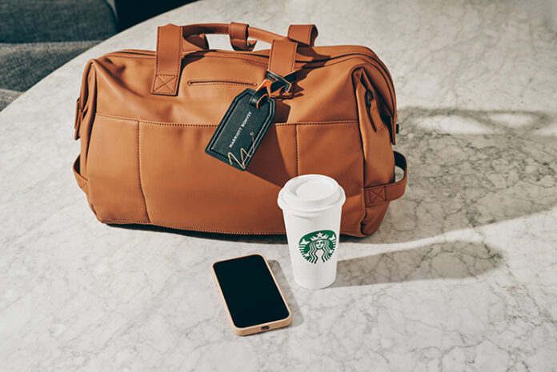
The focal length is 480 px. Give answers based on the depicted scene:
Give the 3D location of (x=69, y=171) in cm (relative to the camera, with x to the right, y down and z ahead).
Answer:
(-56, -4, 128)

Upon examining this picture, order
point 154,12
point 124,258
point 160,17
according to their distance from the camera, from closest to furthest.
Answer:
point 124,258 < point 160,17 < point 154,12

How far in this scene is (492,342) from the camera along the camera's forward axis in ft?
2.50

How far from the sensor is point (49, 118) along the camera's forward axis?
1.48 meters

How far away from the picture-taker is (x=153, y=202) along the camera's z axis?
985 millimetres

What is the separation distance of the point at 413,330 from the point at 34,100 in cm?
138

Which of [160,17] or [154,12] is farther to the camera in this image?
[154,12]

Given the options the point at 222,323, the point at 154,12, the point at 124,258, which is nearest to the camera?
the point at 222,323

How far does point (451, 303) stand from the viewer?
832 millimetres

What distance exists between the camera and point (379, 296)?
858 mm

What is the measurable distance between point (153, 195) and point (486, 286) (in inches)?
26.0

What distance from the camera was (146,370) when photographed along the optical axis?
755 mm

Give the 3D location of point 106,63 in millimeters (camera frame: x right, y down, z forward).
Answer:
(-365, -259, 1014)

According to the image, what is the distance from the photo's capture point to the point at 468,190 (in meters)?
1.11

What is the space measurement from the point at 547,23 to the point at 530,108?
0.52m

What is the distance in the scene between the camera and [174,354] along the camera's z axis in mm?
776

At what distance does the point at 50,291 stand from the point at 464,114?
1132 mm

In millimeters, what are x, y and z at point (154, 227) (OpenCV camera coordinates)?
(-276, 93, 1070)

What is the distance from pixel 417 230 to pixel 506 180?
11.8 inches

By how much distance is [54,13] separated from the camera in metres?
2.12

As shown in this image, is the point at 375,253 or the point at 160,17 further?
the point at 160,17

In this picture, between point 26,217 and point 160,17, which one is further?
point 160,17

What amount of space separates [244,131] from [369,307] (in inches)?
15.3
